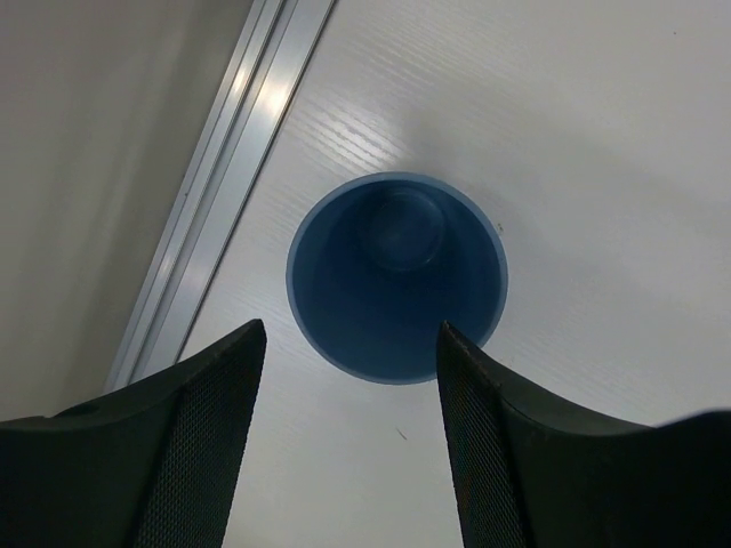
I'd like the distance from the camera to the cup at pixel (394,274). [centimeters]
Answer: It's 30 centimeters away.
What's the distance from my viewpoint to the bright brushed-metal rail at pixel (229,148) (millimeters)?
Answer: 307 millimeters from the camera.
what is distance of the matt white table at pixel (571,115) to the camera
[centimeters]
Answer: 27 centimeters, roughly.
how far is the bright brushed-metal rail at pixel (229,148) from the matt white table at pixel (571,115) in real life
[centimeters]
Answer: Somewhere around 22 centimeters.
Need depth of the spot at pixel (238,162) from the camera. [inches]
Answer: Looks like 12 inches.
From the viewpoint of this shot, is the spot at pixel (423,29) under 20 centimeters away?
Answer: Nope.
